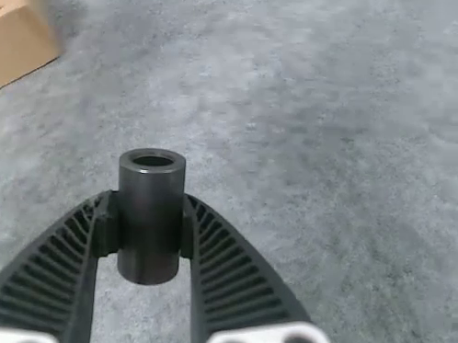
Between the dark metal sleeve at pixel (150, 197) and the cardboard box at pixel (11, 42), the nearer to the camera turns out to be the dark metal sleeve.
